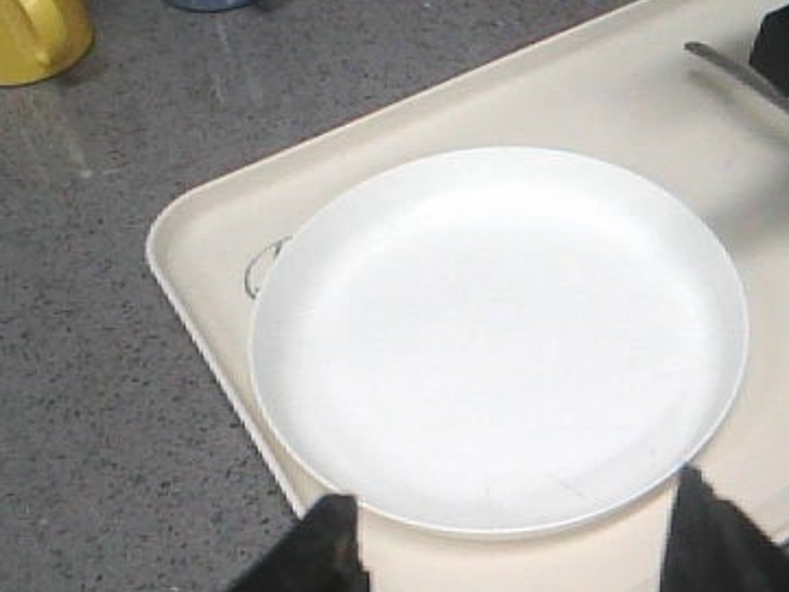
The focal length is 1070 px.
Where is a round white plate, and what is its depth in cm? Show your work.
Location: (503, 330)
Edge pixels: (252, 341), (746, 341)
Size in pixels = 746 − 252 = 494 px
Physical size ≈ 18.1 cm
Distance = focal length × physical size ÷ size in pixels = 1070 × 18.1 ÷ 494 = 39.2 cm
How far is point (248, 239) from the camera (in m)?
0.452
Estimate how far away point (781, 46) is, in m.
0.342
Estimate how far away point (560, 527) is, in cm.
34.4
